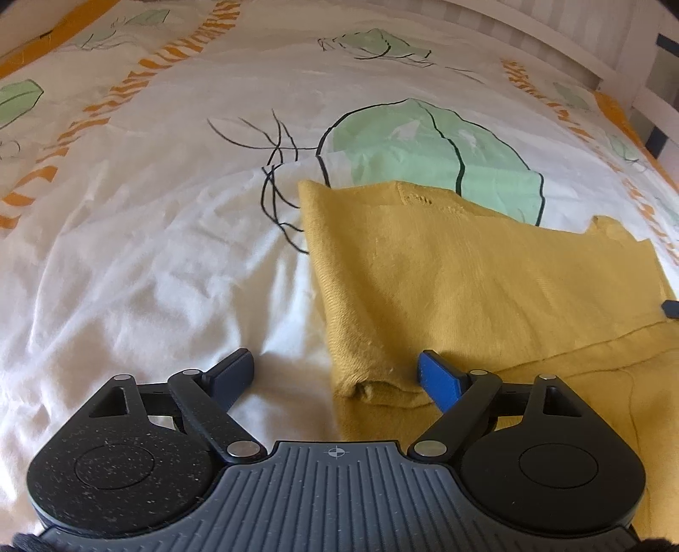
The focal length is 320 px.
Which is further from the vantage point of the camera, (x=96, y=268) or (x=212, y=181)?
(x=212, y=181)

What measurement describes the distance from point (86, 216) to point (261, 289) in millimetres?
141

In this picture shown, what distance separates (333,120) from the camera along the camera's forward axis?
0.922 feet

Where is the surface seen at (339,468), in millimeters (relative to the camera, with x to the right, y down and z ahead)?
(1, 37, 56)

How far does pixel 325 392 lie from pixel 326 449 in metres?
0.064

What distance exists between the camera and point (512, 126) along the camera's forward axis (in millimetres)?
345

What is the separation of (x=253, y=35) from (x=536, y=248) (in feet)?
2.149

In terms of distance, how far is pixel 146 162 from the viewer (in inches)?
7.93

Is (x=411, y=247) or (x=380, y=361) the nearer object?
(x=380, y=361)

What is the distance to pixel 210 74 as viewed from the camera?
329 mm

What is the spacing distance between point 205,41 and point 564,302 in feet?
2.268

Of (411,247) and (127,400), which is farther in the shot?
(411,247)

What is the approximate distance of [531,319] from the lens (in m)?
0.157

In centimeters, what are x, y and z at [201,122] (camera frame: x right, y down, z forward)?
(-12.5, -15.2, 24.8)

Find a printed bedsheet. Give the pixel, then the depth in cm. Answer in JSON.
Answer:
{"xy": [148, 254], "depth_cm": 15.3}

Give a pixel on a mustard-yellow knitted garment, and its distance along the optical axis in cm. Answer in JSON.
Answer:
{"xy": [466, 288], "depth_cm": 17.0}

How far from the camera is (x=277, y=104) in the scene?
0.289 metres

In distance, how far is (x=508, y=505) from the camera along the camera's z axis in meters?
0.040

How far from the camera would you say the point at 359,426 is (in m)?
0.116
